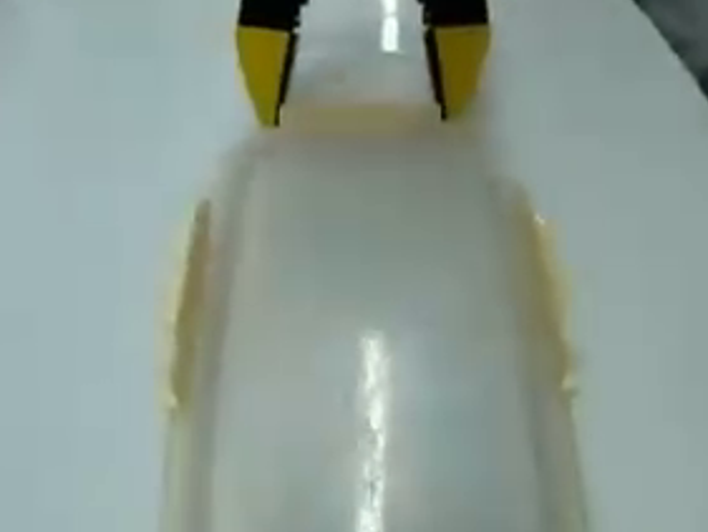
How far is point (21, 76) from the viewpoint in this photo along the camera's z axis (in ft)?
0.989

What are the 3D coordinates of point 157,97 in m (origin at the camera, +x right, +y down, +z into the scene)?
(-0.098, -0.090, 0.251)

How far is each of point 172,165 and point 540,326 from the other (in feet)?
0.516

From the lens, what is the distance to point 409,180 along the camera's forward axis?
7.83 inches

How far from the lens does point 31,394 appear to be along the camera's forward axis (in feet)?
0.503

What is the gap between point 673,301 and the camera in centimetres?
16.4

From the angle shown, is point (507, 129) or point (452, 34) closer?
point (452, 34)

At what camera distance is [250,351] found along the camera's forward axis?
0.158 metres

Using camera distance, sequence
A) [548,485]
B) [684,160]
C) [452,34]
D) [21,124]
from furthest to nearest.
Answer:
[21,124] → [684,160] → [452,34] → [548,485]

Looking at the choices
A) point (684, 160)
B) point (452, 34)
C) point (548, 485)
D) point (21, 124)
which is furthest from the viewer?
point (21, 124)

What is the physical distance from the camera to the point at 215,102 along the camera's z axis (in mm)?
242

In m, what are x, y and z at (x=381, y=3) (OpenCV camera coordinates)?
(0.015, -0.163, 0.301)

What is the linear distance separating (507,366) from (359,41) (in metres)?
0.196

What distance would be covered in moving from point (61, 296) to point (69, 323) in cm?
1.5

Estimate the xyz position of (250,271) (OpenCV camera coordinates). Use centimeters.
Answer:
(-3.4, 0.1, 17.6)

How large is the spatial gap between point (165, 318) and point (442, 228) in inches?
3.83

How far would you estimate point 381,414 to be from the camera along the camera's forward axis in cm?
14.3

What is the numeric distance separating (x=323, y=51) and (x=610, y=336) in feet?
0.645

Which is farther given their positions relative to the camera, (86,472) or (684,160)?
(684,160)

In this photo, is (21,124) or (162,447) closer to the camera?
(162,447)

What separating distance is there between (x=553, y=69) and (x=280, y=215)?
0.165m

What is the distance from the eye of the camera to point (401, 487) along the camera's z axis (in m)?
0.130

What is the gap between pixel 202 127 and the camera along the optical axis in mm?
230
